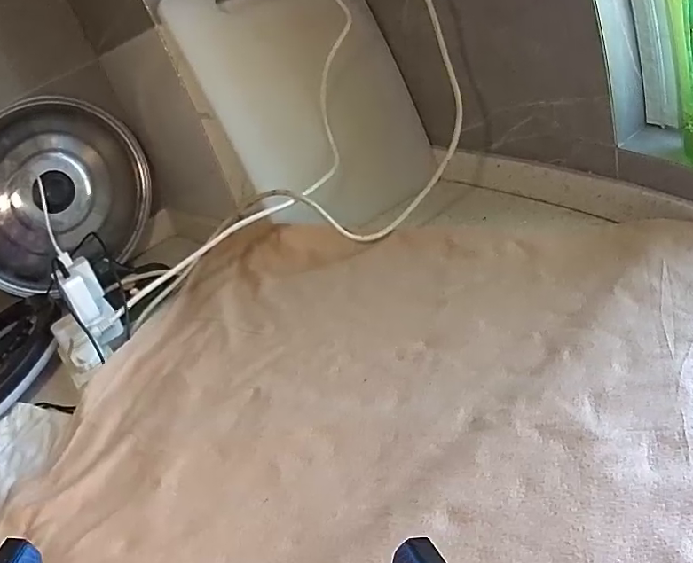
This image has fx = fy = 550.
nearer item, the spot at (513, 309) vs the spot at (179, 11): The spot at (513, 309)
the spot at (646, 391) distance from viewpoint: 333 millimetres
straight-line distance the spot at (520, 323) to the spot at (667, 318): 129 millimetres
